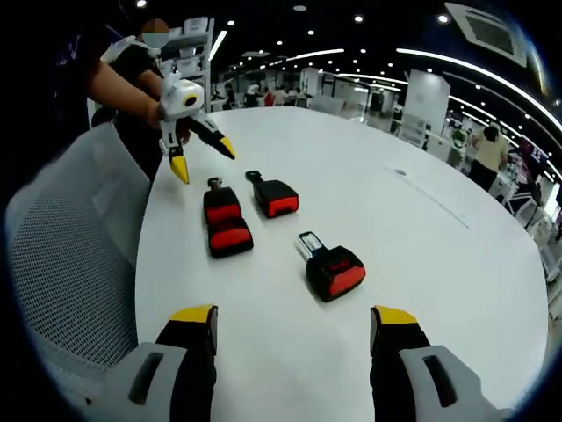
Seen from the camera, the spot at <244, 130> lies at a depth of 70.8 cm.
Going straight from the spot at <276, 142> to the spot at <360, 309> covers 53.5 cm.
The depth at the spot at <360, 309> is 16.5 cm.
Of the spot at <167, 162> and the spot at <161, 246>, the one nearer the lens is the spot at <161, 246>.
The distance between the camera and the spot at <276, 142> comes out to 56.7 cm.
